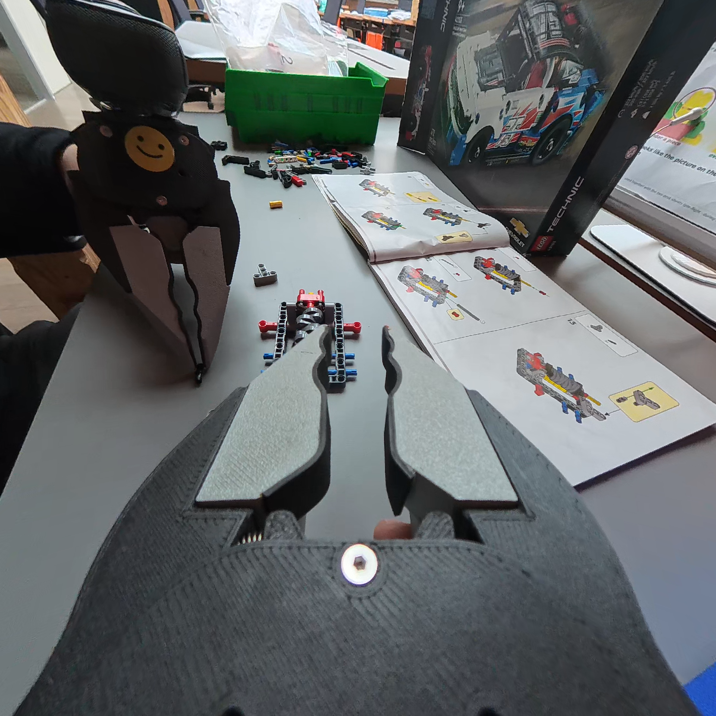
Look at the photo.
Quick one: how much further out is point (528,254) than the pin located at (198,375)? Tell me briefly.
15.5 cm, approximately.
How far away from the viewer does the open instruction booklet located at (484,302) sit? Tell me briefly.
About 30.3 cm.
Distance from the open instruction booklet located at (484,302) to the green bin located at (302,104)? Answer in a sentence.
I get 51.7 cm.
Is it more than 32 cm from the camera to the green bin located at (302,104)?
Yes.
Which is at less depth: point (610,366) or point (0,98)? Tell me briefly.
Point (610,366), by the look of it.
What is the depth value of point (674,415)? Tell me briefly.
Estimated at 22.9 cm.
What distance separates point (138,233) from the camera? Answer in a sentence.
I'd say 19.1 cm.
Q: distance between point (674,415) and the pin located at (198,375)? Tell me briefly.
approx 36.0 cm
